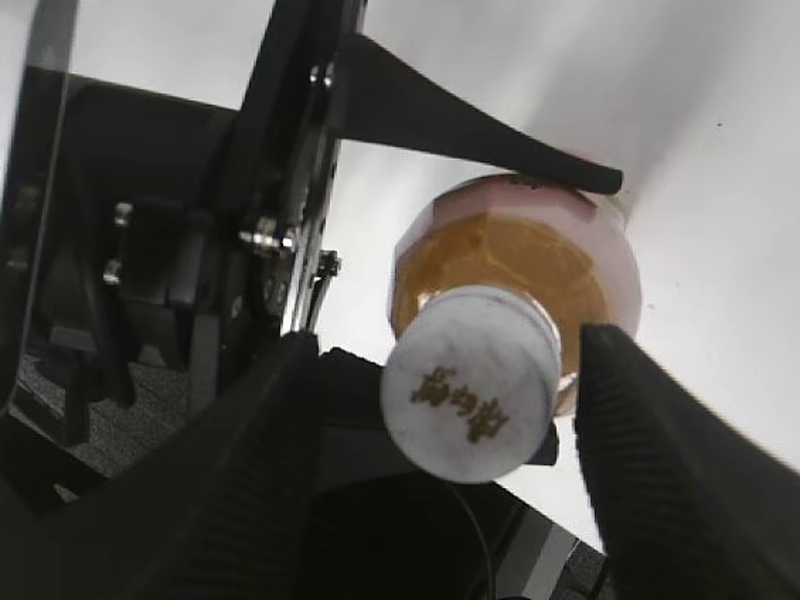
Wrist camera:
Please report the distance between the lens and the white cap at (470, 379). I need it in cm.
11.5 centimeters

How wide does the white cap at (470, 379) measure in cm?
2.9 centimeters

